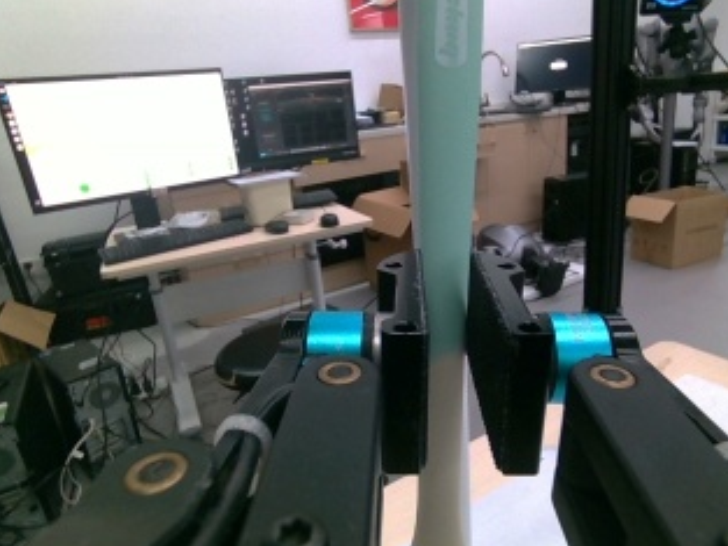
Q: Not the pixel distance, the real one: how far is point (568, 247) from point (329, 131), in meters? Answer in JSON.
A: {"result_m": 1.705}
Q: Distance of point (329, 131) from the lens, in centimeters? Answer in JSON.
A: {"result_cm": 191.2}
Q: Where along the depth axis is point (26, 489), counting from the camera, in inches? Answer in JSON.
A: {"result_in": 50.5}
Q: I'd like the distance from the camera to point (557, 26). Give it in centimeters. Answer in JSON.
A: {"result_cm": 348.5}
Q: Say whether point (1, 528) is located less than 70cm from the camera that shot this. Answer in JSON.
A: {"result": false}
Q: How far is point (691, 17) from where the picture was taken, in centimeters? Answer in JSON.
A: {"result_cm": 109.7}
